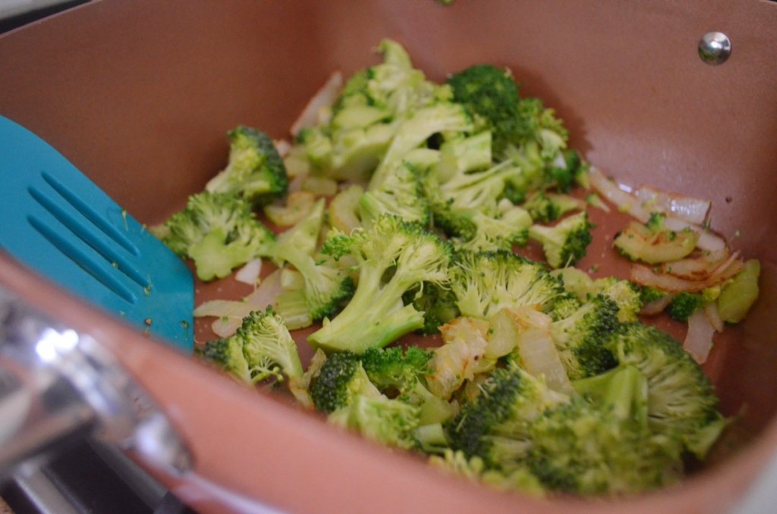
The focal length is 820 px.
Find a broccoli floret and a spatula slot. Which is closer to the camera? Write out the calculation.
Broccoli floret: at (567, 433), depth ≈ 22.0 cm
Spatula slot: at (89, 235), depth ≈ 29.8 cm
Depths: 22.0 < 29.8
Answer: broccoli floret
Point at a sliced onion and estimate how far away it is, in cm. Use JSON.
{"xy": [684, 283], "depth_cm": 31.5}
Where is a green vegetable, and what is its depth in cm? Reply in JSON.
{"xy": [382, 283], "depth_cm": 30.2}
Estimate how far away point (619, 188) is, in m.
0.362
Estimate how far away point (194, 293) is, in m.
0.333
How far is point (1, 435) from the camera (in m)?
0.202
